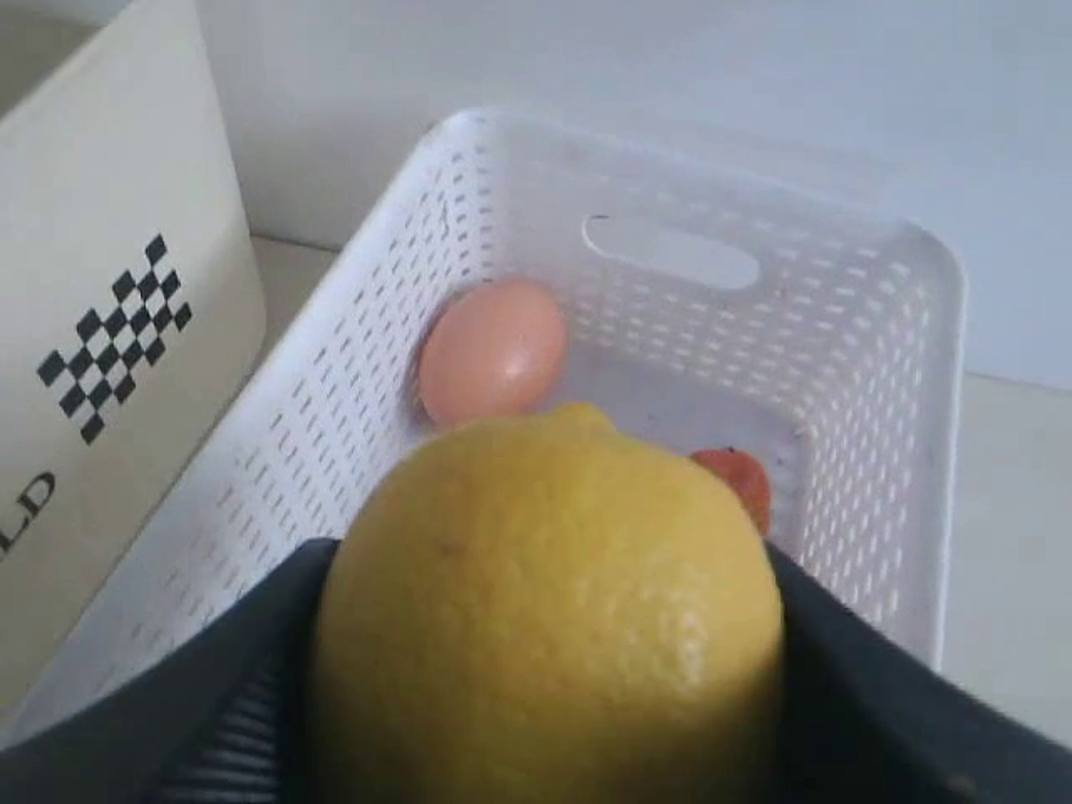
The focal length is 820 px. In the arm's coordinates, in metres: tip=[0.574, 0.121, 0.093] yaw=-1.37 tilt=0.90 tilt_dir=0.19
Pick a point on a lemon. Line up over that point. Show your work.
Lemon: at (553, 570)
Spot straight below the gripper: (543, 602)
Gap right in the picture ≈ -0.001 m
Gap up in the picture ≈ -0.008 m, after correcting for the viewing angle (in raw pixels, the point is above the landing spot)
Picture right, in the arm's axes = (cos(yaw), sin(yaw)) = (cos(-1.37), sin(-1.37)) = (0.199, -0.980)
Picture up, in the arm's axes = (-sin(yaw), cos(yaw)) = (0.980, 0.199)
Move = gap right × picture right + gap up × picture up = -0.001 × (0.199, -0.980) + (-0.008) × (0.980, 0.199) = (-0.008, -0.001) m
Goal = tip + move = (0.574, 0.121) + (-0.008, -0.001) = (0.566, 0.120) m
Length of the move = √((-0.008)² + (-0.001)²) = 0.008 m
Lined up before moving (within 0.02 m)? 0.008 < 0.02, so yes
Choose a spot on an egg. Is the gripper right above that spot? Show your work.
Egg: at (491, 347)
Spot straight below the gripper: (543, 602)
Gap right in the picture ≈ -0.012 m
Gap up in the picture ≈ 0.102 m
Picture right, in the arm's axes = (cos(yaw), sin(yaw)) = (cos(-1.37), sin(-1.37)) = (0.199, -0.980)
Picture up, in the arm's axes = (-sin(yaw), cos(yaw)) = (0.980, 0.199)
Move = gap right × picture right + gap up × picture up = -0.012 × (0.199, -0.980) + 0.102 × (0.980, 0.199) = (0.098, 0.032) m
Goal = tip + move = (0.574, 0.121) + (0.098, 0.032) = (0.672, 0.153) m
Length of the move = √(0.098² + 0.032²) = 0.103 m
Lined up (within 0.02 m)? 0.103 ≥ 0.02, so no
